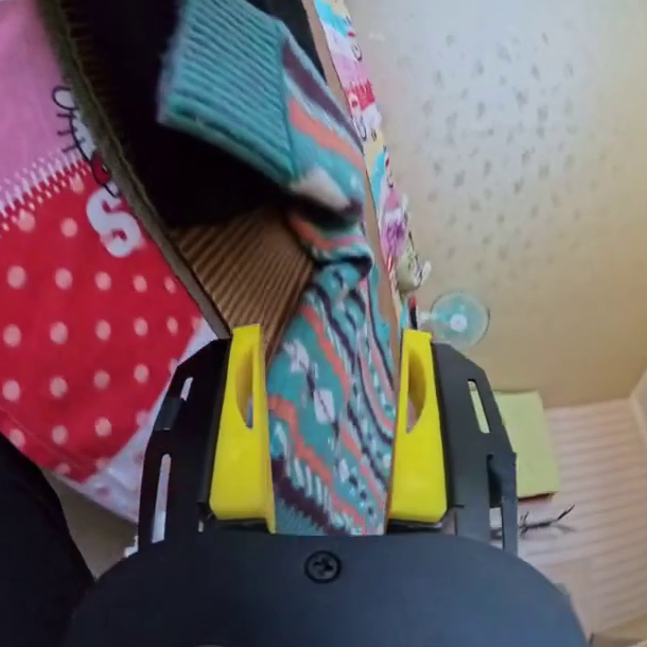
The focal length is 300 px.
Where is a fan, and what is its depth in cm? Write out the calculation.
Pixel: (457, 318)
Edge pixels: (436, 300), (478, 341)
Apparent span = √((478 − 436)² + (341 − 300)²) = 59 px
Real span ≈ 34.4 cm
Distance from the camera = focal length × real span ÷ apparent span = 300 × 34.4 ÷ 59 = 174.9 cm
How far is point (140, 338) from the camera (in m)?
0.139
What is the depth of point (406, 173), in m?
1.406
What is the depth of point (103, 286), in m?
0.119
